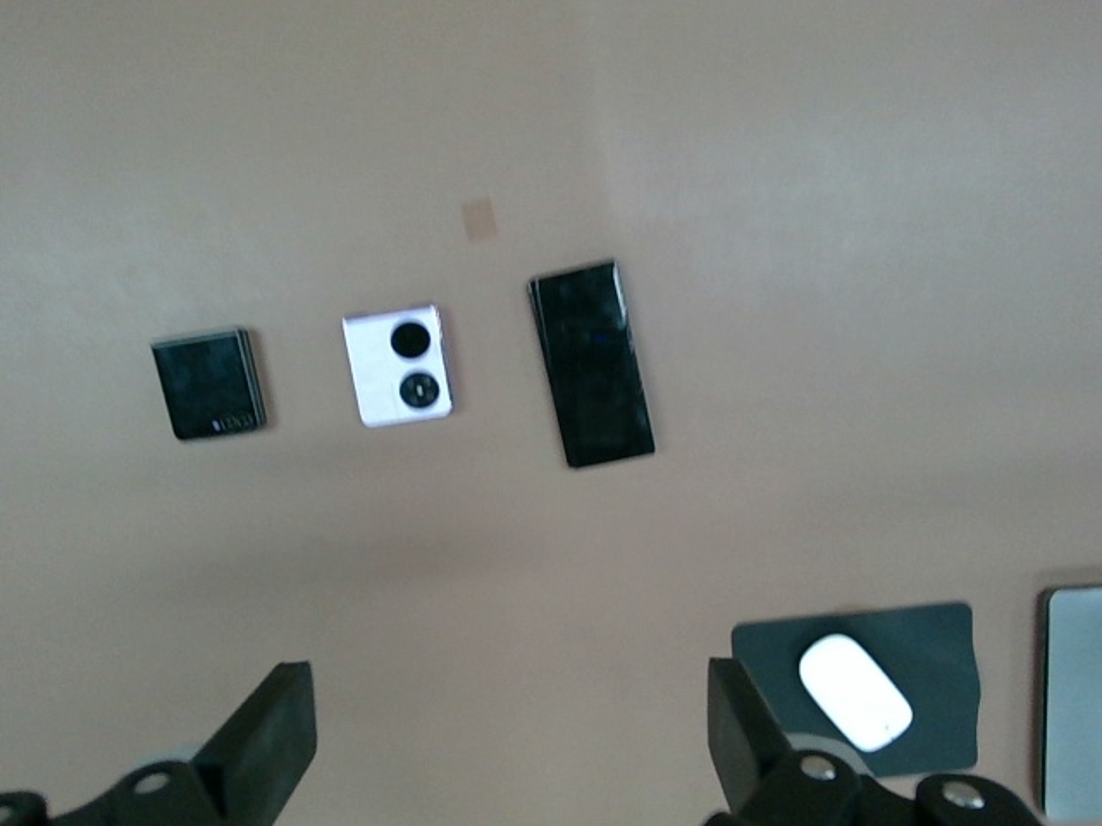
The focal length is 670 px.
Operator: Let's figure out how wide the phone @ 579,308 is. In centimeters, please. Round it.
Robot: Roughly 7 centimeters.
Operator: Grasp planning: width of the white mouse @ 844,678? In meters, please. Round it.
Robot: Roughly 0.06 meters.
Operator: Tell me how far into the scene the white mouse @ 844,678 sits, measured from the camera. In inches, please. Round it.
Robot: Roughly 22 inches.
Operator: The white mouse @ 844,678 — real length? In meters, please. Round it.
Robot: Roughly 0.11 meters.
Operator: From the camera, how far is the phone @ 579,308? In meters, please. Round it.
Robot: Roughly 0.52 meters.
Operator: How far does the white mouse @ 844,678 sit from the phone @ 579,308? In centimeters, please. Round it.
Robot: Roughly 37 centimeters.
